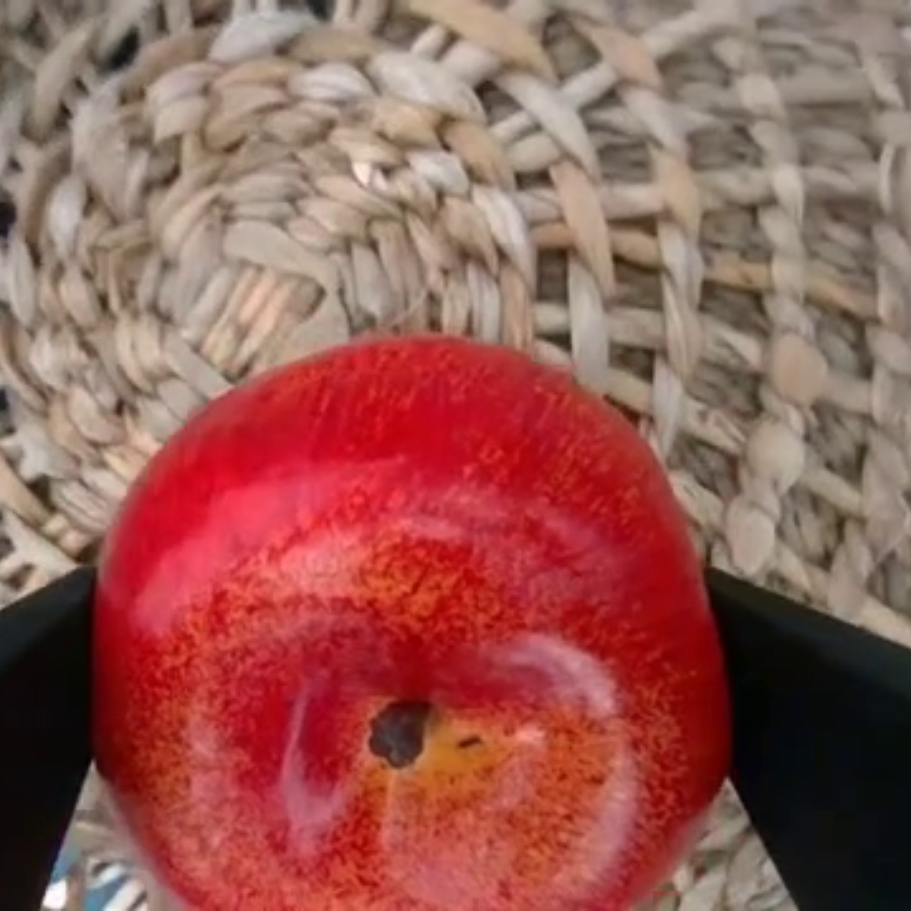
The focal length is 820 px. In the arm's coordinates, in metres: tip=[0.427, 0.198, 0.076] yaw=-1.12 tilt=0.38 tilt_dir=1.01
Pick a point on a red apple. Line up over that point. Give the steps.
Red apple: pixel (403, 560)
Spot straight below the gripper: (411, 605)
Gap right in the image ≈ 0.004 m
Gap up in the image ≈ 0.010 m
Image right, in the arm's axes = (cos(yaw), sin(yaw)) = (cos(-1.12), sin(-1.12)) = (0.436, -0.900)
Image up, in the arm's axes = (-sin(yaw), cos(yaw)) = (0.900, 0.436)
Move = gap right × image right + gap up × image up = 0.004 × (0.436, -0.900) + 0.010 × (0.900, 0.436) = (0.011, 0.001) m
Target = tip + move = (0.427, 0.198) + (0.011, 0.001) = (0.438, 0.199) m
Length of the move = √(0.011² + 0.001²) = 0.011 m
Lined up already (within 0.02 m)? 0.011 < 0.02, so yes
